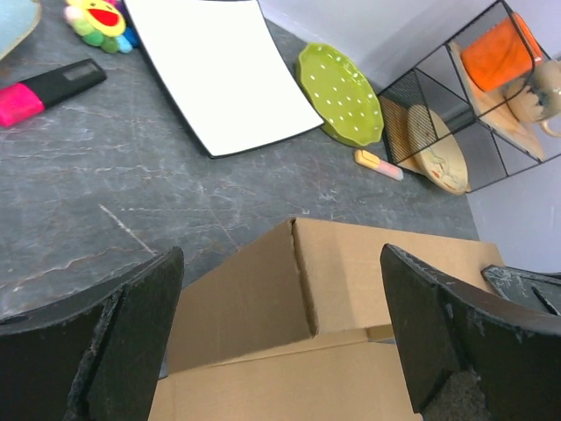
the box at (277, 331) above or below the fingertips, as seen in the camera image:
below
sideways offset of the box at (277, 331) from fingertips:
2 mm to the left
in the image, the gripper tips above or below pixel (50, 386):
above
